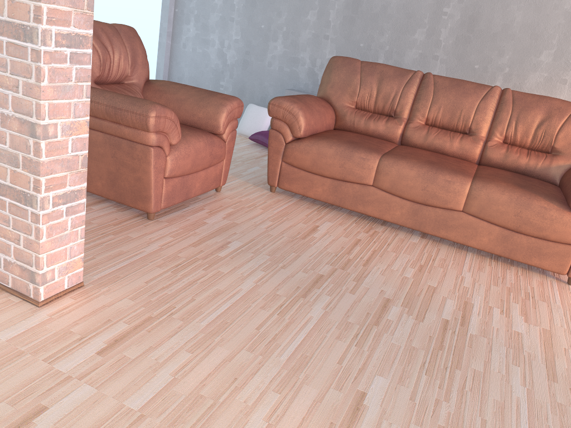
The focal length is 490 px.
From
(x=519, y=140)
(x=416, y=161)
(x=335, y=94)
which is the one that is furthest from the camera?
(x=335, y=94)

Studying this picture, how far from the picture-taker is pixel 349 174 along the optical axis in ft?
10.3

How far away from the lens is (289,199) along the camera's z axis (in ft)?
11.1

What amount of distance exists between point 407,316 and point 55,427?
1.43 meters

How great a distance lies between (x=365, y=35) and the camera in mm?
4601

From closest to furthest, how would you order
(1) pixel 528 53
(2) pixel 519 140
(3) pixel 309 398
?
(3) pixel 309 398, (2) pixel 519 140, (1) pixel 528 53

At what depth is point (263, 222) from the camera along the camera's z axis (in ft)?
9.49

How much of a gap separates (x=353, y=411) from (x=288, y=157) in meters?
2.03

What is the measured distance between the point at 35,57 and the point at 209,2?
4.08 meters

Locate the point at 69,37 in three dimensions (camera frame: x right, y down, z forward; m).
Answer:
(-0.67, -0.55, 1.53)

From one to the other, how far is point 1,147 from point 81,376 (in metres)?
0.79

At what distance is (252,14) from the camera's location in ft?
16.4

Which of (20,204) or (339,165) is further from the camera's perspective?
(339,165)

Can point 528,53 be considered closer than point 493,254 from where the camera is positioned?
No

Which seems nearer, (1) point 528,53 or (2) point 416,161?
(2) point 416,161

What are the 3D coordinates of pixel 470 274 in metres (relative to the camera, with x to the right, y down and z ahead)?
(1.02, 0.33, 2.72)

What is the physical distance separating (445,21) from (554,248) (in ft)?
7.90

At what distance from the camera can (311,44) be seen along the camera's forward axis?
483cm

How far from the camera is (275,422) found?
144 cm

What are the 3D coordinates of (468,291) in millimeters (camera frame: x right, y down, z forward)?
(927, 394, 2504)

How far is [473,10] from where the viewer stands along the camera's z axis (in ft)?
13.8

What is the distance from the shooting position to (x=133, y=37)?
10.2ft

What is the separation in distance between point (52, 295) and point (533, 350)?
1.93m
